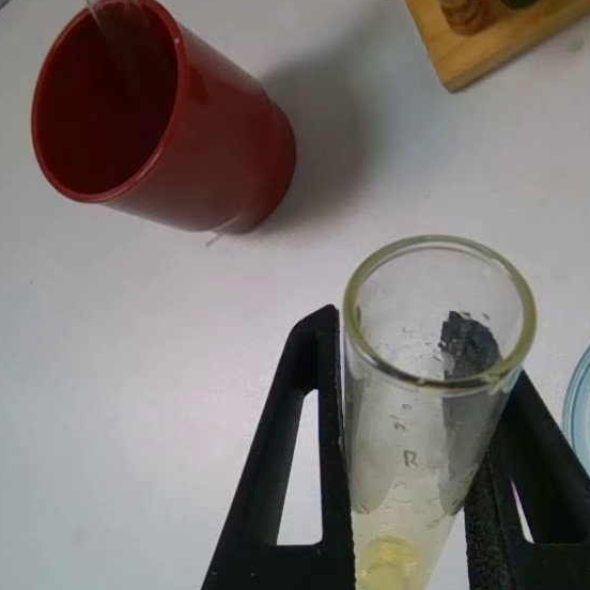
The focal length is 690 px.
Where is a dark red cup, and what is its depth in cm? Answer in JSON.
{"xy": [171, 151], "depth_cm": 25.2}
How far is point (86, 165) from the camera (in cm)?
29.8
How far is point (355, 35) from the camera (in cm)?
32.4
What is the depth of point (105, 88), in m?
0.301
